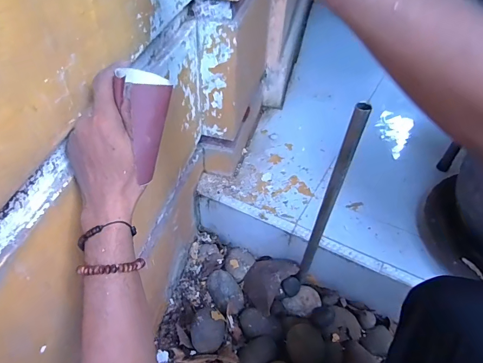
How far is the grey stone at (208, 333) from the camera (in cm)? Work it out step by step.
Edge pixels: (207, 307), (207, 353)
Physical size: about 10.5 cm
Size in the image = 353 - 307 = 46 px
Focal length: about 350 px
Distance = focal length * physical size / size in the image = 350 * 10.5 / 46 = 79.9 cm
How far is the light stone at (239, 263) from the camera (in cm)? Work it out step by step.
Edge pixels: (247, 250), (231, 275)
Physical size: about 8.1 cm
Size in the image = sqrt((247 - 231)^2 + (275 - 250)^2) = 30 px
Distance = focal length * physical size / size in the image = 350 * 8.1 / 30 = 94.5 cm
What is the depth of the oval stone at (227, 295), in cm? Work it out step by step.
Edge pixels: (211, 273), (240, 312)
Physical size: about 12.4 cm
Size in the image = sqrt((240 - 211)^2 + (312 - 273)^2) = 49 px
Distance = focal length * physical size / size in the image = 350 * 12.4 / 49 = 88.6 cm
